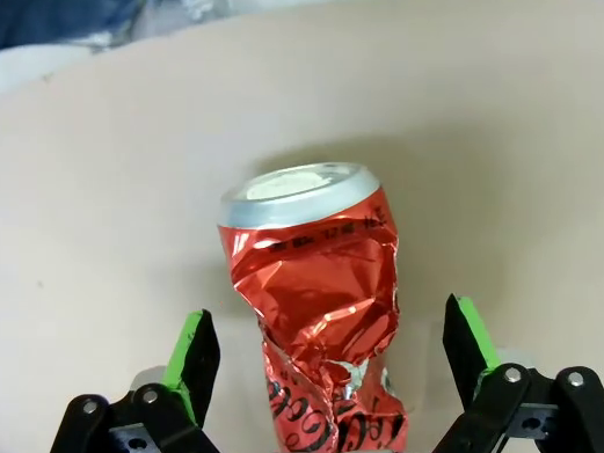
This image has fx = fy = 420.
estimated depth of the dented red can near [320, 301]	4.6 in
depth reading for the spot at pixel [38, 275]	7.1 in
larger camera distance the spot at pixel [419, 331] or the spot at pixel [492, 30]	the spot at pixel [419, 331]
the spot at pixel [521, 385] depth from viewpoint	3.5 in
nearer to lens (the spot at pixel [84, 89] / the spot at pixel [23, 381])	the spot at pixel [84, 89]
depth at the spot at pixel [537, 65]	5.1 in
